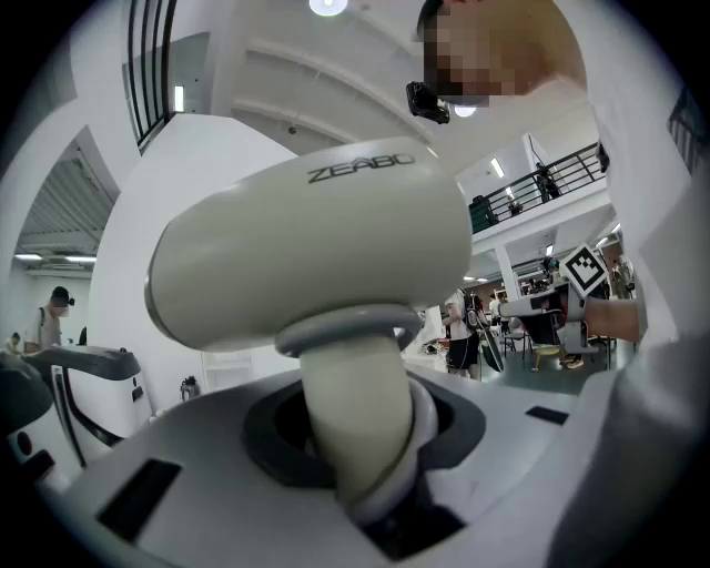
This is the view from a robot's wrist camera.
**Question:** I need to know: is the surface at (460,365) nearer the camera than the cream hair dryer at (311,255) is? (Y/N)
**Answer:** N

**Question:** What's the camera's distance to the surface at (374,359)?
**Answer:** 65 mm, roughly.

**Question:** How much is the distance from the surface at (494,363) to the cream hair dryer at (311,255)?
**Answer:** The distance is about 1872 mm.

